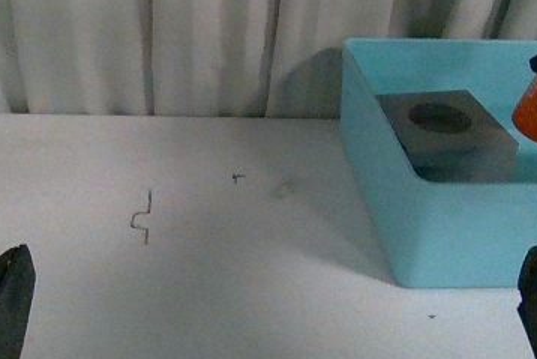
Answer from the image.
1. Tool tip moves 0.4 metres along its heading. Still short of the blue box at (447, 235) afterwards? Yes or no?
no
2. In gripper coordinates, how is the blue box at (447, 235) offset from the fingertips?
0.154 metres to the right, then 0.198 metres down, then 0.240 metres forward
